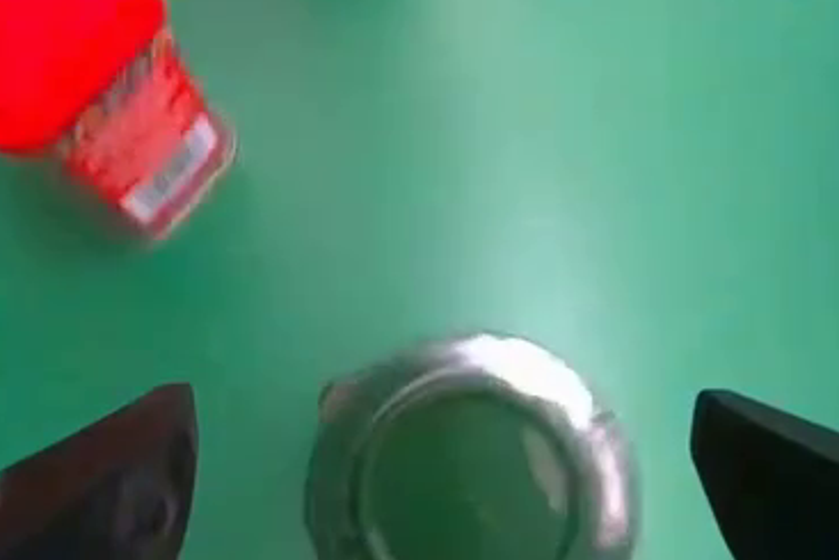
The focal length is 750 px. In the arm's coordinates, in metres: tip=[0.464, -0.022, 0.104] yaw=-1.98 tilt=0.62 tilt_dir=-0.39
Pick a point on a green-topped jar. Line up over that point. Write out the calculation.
Green-topped jar: at (469, 497)
Going straight down, the gripper lands at: (453, 417)
Error right in the picture ≈ 0.002 m
Error up in the picture ≈ -0.011 m
Picture right, in the arm's axes = (cos(yaw), sin(yaw)) = (cos(-1.98), sin(-1.98)) = (-0.398, -0.917)
Picture up, in the arm's axes = (-sin(yaw), cos(yaw)) = (0.917, -0.398)
Move = error right * picture right + error up * picture up = 0.002 * (-0.398, -0.917) + (-0.011) * (0.917, -0.398) = (-0.011, 0.003) m
Target = tip + move = (0.464, -0.022) + (-0.011, 0.003) = (0.453, -0.019) m
Distance to move = sqrt((-0.011)^2 + 0.003^2) = 0.011 m
Lined up before the move (within 0.02 m)? 0.011 < 0.02, so yes
